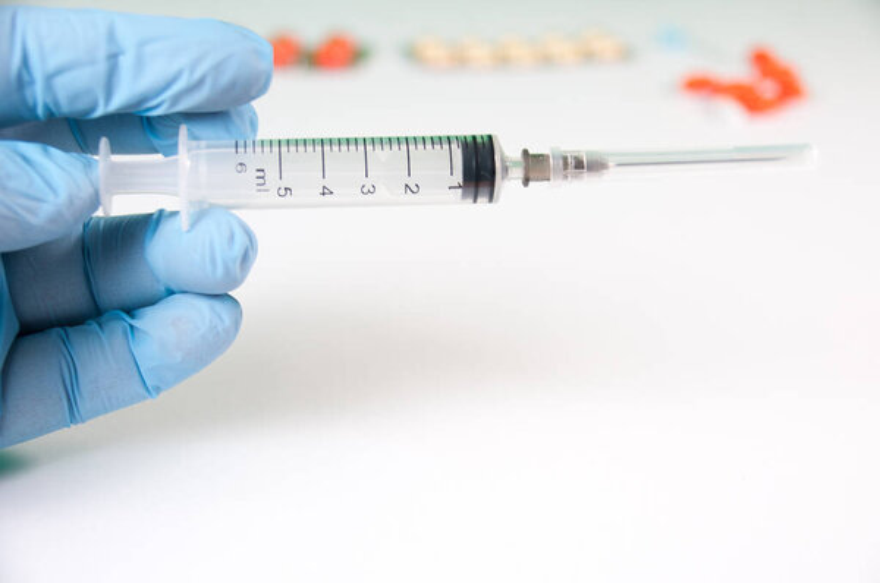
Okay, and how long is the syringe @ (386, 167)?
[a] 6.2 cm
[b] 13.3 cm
b
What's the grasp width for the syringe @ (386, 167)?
1.2 cm
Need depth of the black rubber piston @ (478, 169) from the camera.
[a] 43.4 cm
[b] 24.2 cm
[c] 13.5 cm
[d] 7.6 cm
b
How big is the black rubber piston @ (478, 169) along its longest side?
1.2 cm
